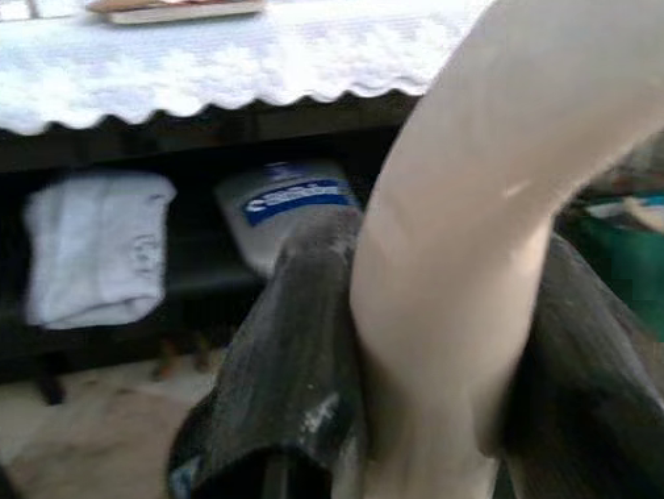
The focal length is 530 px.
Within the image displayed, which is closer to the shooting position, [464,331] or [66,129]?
[464,331]

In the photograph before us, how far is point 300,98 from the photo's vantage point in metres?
0.631

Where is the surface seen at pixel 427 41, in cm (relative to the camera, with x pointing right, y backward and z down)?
(11.6, -62.5, -25.2)

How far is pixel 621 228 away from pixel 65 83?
0.909 metres

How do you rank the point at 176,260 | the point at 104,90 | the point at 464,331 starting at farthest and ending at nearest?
the point at 176,260
the point at 104,90
the point at 464,331

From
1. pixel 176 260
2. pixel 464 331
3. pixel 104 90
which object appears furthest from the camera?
pixel 176 260

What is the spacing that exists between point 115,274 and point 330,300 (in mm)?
624

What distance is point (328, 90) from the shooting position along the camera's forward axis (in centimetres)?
63.1

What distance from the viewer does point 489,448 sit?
0.231ft

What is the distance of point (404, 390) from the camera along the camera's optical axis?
62 millimetres

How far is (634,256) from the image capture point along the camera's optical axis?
950 millimetres

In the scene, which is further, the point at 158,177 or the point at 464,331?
the point at 158,177

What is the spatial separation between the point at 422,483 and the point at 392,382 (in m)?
0.019

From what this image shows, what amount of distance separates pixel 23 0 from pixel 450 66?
757 millimetres

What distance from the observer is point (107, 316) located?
25.12 inches

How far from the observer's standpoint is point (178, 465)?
69.3cm

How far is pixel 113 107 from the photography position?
0.601 metres

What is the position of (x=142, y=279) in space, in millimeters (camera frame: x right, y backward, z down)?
(-230, -638, 37)

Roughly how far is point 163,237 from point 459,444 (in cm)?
68.8

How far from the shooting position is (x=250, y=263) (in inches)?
27.11

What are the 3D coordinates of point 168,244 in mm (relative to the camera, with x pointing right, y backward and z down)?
(-224, -722, -7)

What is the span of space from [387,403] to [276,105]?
61.0 centimetres

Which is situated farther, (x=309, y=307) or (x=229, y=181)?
(x=229, y=181)
